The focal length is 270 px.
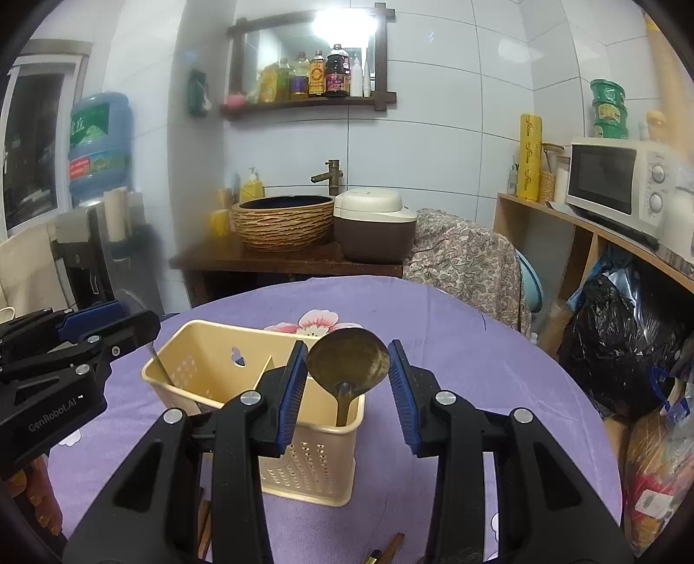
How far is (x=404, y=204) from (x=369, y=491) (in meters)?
1.079

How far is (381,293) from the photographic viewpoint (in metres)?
0.517

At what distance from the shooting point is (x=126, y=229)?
0.623 meters

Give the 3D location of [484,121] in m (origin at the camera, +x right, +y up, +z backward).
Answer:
(0.600, 0.697, -0.912)

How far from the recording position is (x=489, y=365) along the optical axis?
339mm

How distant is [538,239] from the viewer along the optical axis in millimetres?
974

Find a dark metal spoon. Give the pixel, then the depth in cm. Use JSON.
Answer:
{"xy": [351, 365], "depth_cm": 11.8}

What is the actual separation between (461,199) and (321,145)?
654 millimetres

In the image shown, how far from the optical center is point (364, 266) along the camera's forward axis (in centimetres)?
72.7

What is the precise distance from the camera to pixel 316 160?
105.6 cm

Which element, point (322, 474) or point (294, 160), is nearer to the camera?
point (322, 474)

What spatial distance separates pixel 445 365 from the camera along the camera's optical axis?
0.349 meters

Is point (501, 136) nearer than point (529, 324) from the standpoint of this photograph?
No

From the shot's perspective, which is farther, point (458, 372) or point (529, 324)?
point (529, 324)

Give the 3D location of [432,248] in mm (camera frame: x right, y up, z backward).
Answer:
(247, 91, -748)

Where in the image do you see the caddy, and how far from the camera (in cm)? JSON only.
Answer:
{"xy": [208, 360], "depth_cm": 19.3}

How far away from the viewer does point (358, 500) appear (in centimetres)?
18.4

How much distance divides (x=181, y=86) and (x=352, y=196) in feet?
2.624

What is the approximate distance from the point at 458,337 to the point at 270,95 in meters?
1.087
